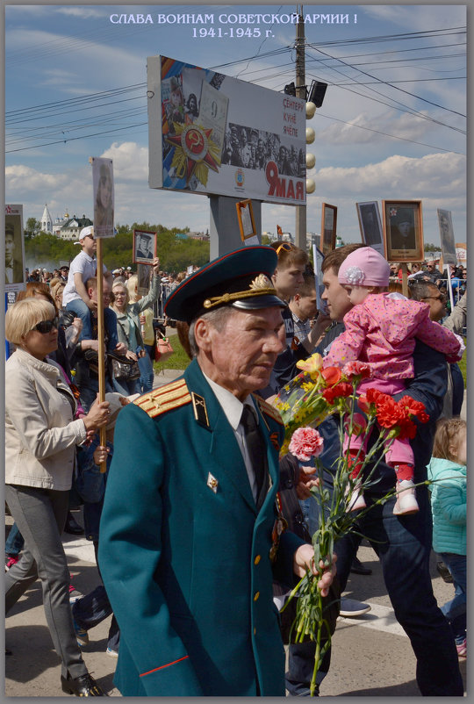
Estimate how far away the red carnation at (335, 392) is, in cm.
273.2
